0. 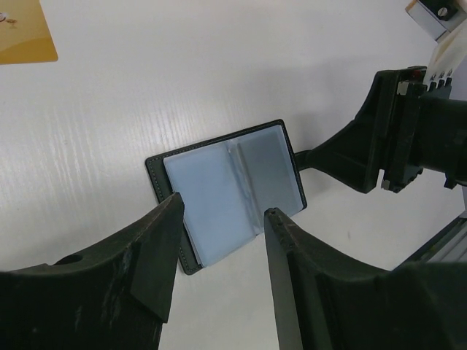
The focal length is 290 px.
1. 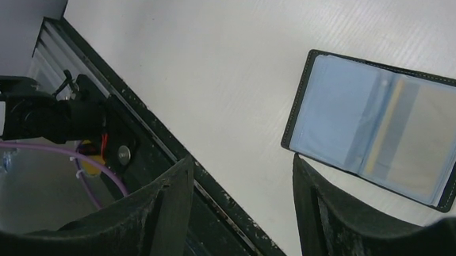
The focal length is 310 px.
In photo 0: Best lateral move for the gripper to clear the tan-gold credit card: right.
